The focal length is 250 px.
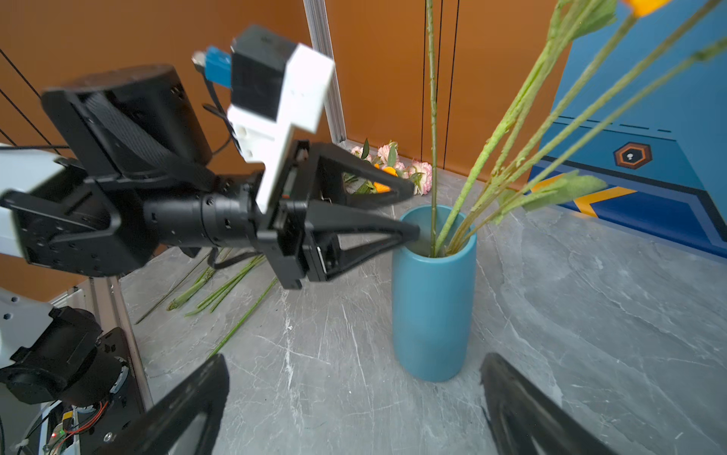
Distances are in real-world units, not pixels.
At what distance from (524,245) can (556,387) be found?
0.736 ft

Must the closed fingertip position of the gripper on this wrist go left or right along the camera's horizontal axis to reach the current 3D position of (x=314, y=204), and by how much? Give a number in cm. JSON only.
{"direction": "left", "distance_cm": 2.6}

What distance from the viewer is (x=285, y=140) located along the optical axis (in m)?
0.140

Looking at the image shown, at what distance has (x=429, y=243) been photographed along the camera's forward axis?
0.871 feet

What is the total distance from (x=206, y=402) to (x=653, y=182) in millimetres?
666

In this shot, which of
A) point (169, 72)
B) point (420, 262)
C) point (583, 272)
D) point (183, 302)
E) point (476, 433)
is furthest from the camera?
point (183, 302)

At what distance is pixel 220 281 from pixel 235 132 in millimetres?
454

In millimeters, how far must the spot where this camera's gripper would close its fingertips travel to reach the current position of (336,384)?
304

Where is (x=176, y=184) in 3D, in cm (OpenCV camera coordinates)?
(-12.3, -2.2, 17.6)

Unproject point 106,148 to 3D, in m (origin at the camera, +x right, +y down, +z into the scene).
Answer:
(-0.149, -0.040, 0.154)

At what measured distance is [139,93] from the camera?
0.146 metres

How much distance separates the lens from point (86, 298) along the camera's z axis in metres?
0.539

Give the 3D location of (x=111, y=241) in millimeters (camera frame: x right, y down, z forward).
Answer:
(-169, 15, 178)

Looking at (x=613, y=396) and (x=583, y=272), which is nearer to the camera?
(x=613, y=396)

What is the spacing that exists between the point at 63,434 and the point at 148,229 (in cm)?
39.7

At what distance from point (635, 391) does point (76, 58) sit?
964 mm

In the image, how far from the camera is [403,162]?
2.444 feet

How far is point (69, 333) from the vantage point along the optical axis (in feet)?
1.049

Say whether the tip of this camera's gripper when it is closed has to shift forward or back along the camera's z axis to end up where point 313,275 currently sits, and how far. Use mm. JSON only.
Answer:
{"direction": "forward", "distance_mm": 94}

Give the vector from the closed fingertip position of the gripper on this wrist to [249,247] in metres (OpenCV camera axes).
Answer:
(-0.079, -0.031, 0.100)

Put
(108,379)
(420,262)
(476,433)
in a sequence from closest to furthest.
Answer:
(420,262) → (476,433) → (108,379)

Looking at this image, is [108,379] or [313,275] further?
[108,379]

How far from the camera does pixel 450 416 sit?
0.306m

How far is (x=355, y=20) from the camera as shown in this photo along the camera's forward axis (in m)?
0.667

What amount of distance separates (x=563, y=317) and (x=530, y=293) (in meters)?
0.047

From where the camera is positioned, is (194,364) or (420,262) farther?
(194,364)

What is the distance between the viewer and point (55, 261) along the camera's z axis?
0.607 ft
